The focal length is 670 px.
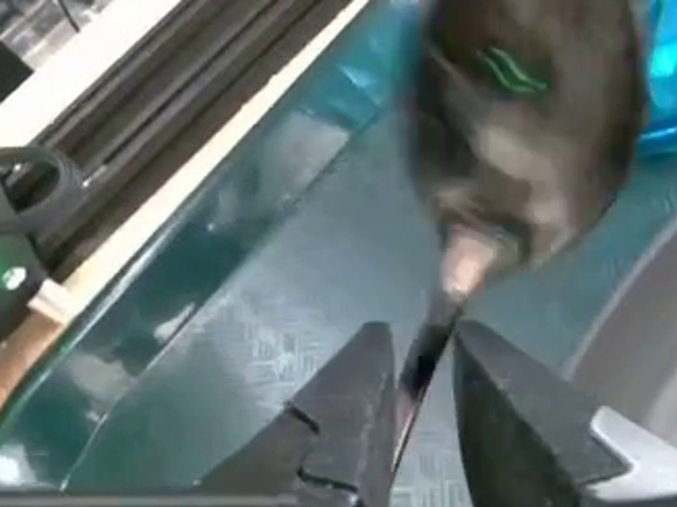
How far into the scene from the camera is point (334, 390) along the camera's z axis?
7.7cm

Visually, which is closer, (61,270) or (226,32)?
(61,270)

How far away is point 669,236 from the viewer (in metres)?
0.11

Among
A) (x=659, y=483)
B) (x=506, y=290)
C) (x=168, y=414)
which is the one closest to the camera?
(x=659, y=483)

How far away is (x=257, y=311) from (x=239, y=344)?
0.035 ft

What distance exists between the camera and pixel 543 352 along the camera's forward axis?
0.14m

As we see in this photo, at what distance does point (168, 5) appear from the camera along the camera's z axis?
29.9 centimetres

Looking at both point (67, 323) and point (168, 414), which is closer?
point (168, 414)

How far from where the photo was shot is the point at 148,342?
20.3 cm

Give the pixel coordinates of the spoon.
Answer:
(531, 67)

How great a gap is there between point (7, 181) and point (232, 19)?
10.9 centimetres

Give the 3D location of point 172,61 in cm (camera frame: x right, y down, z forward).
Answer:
(-6.8, -7.9, 27.3)

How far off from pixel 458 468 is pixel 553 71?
8.5 cm

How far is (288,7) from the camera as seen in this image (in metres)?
0.26

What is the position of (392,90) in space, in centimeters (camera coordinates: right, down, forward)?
(1.8, -5.3, 21.4)

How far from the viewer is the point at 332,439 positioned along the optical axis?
0.07 meters

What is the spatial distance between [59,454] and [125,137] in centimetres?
12.2

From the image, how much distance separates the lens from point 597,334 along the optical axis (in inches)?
4.19
